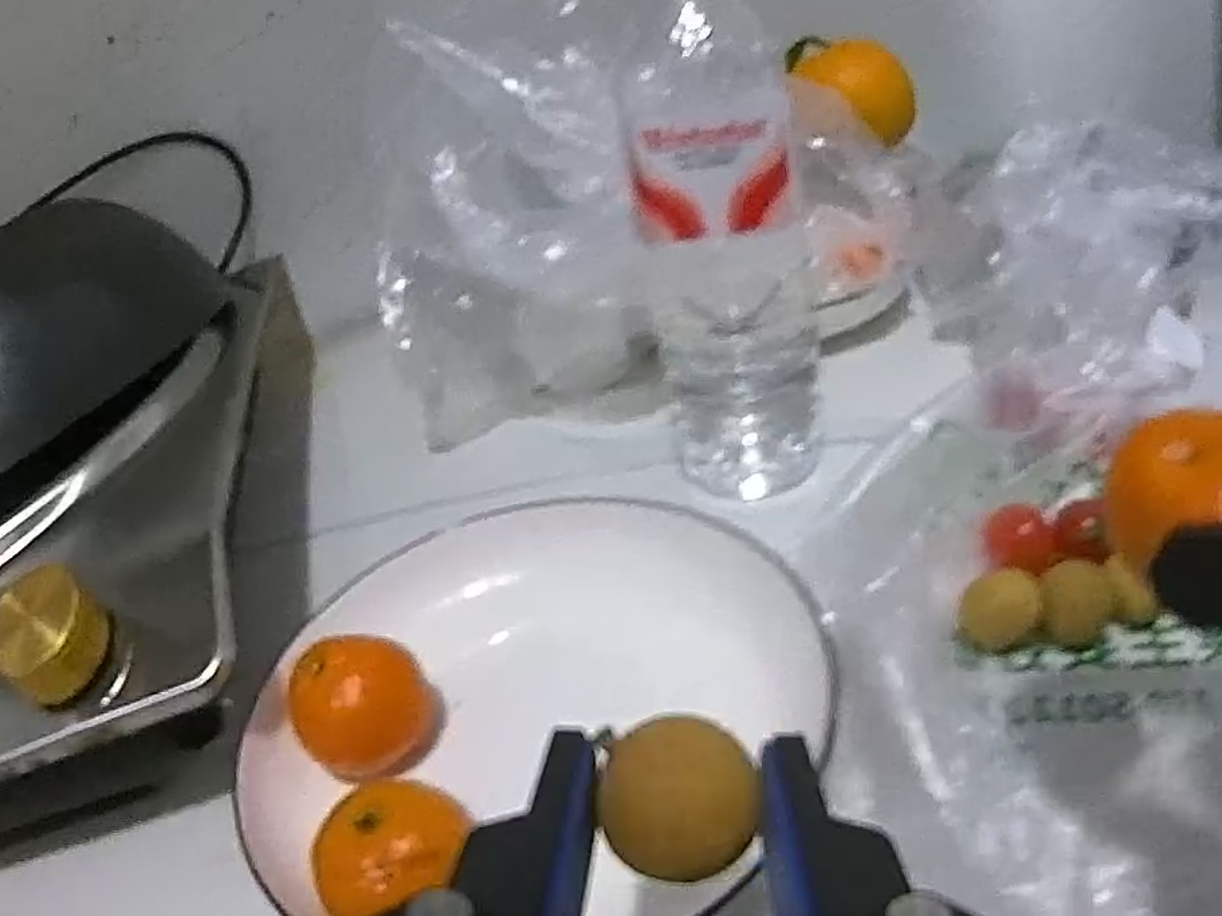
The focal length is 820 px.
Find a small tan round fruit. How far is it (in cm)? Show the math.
Pixel: (679, 793)
Edge pixels: (678, 714), (678, 884)
Size in pixels = 884 - 714 = 170 px
Actual size ≈ 2.4 cm
Depth = focal length × actual size / size in pixels = 820 × 2.4 / 170 = 11.6 cm
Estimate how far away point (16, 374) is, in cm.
27.1
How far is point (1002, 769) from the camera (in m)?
0.212
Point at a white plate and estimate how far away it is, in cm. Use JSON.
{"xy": [572, 602], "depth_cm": 27.9}
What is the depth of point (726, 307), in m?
0.279
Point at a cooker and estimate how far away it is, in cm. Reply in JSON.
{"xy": [175, 550], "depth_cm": 22.6}
